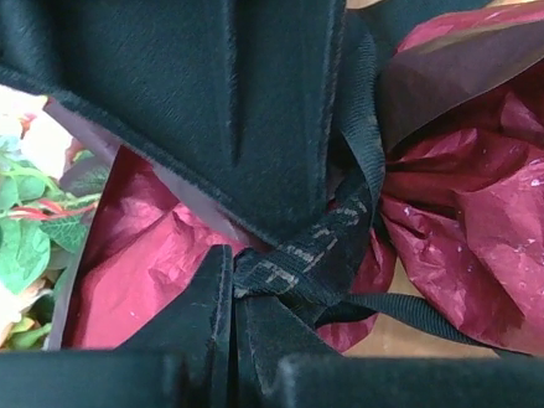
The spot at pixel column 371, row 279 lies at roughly 178 millimeters from the camera.
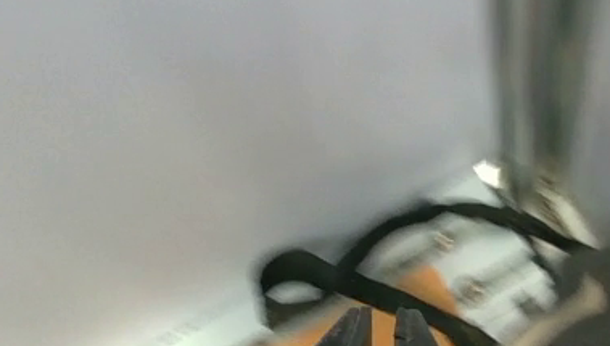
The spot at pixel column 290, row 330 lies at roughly 329 millimeters from the camera.
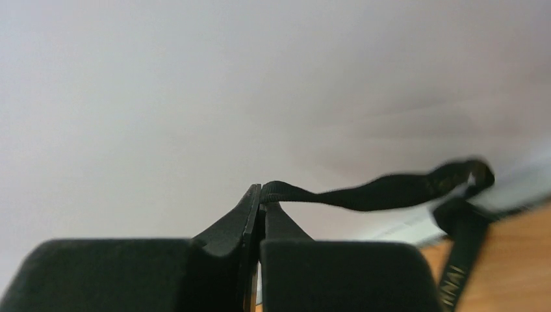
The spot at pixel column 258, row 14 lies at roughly 117 millimeters from the camera.
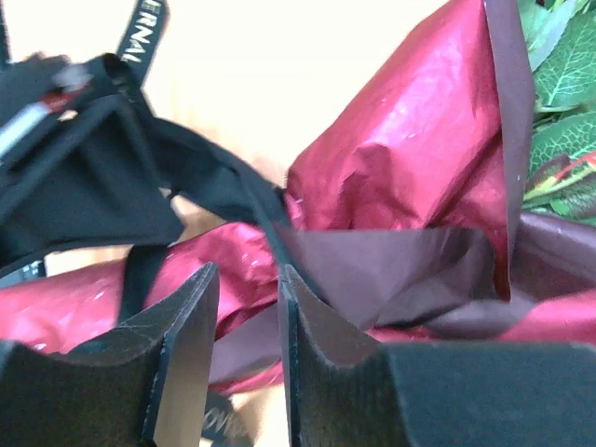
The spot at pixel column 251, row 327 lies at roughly 184 millimeters from the camera.
